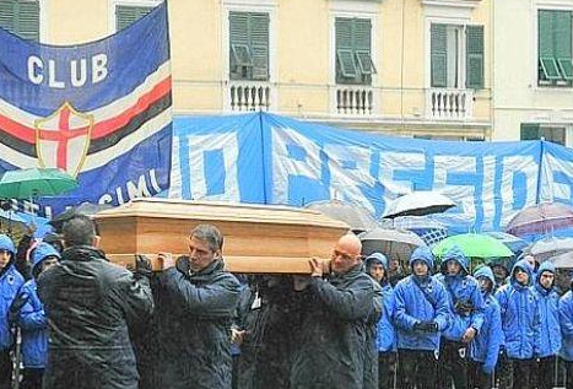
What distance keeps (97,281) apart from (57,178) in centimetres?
533

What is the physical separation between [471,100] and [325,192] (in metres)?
15.0

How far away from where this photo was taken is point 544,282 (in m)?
15.8

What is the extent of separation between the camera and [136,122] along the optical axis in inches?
602

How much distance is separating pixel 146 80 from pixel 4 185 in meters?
2.57

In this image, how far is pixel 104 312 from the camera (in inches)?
337

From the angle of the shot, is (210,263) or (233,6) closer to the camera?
(210,263)

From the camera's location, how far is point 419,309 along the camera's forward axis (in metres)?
14.7

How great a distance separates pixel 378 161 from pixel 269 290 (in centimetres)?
1229

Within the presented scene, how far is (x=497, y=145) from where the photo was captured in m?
23.2

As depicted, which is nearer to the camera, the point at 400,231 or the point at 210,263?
the point at 210,263

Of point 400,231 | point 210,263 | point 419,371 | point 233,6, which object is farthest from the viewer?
point 233,6

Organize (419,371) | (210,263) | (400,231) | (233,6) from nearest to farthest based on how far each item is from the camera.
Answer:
(210,263) < (419,371) < (400,231) < (233,6)

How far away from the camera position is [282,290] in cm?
978

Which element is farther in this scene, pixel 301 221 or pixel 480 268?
pixel 480 268

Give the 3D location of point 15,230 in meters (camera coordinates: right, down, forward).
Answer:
(-3.38, 0.44, 17.29)

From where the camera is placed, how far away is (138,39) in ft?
51.6

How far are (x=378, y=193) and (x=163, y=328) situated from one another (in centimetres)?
1293

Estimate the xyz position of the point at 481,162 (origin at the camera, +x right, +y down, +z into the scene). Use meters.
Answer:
(3.24, -0.53, 22.86)

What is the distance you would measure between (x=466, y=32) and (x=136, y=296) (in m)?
28.1

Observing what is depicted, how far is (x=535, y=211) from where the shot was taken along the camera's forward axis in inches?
865

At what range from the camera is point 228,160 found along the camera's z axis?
20.3 m

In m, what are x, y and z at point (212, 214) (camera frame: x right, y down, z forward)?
(-0.50, 0.13, 9.31)
